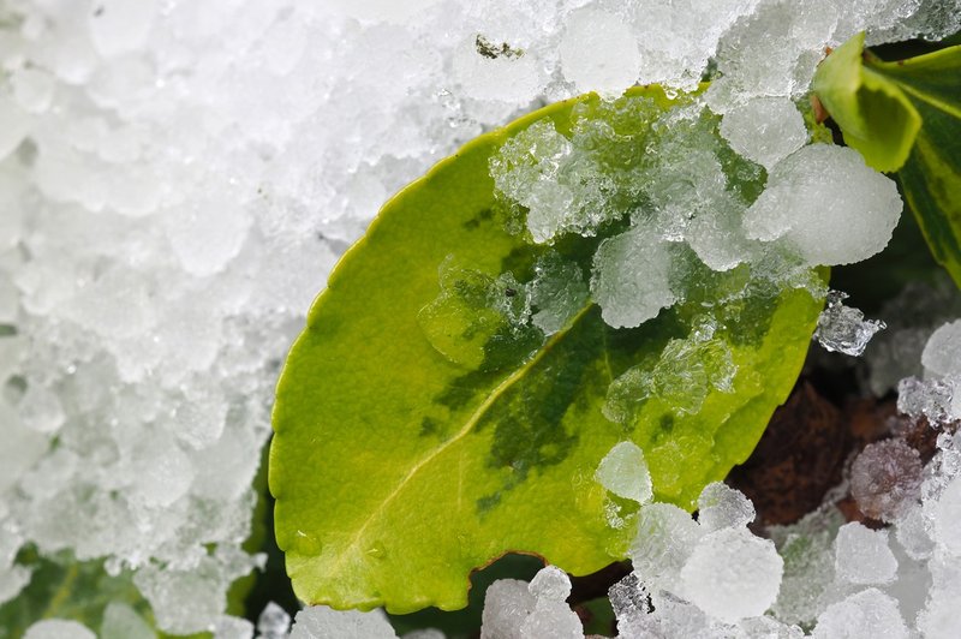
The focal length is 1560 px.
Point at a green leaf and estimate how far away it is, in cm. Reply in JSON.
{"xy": [500, 395], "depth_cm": 13.4}
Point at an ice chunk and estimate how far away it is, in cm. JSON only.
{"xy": [827, 205], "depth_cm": 12.7}
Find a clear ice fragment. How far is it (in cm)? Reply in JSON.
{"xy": [632, 278], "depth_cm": 13.1}
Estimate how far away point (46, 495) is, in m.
0.161
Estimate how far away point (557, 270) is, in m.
0.133
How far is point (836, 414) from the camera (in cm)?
15.2
